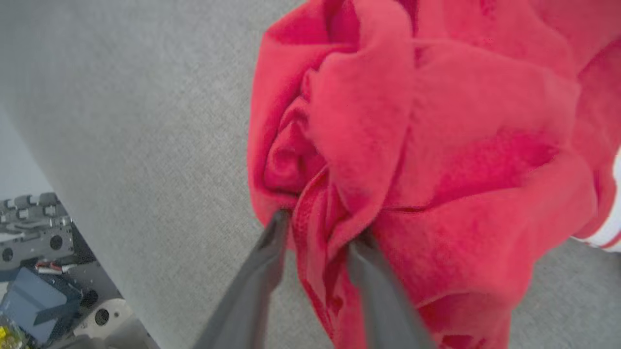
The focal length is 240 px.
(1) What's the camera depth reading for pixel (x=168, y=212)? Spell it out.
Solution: Six inches.
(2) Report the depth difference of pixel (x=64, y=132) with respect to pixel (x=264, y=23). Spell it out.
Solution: One inch.
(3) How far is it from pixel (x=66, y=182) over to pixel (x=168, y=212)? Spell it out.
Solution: Four inches.
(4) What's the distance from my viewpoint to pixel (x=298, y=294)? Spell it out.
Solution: Five inches.
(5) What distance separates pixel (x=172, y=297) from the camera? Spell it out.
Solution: Six inches.
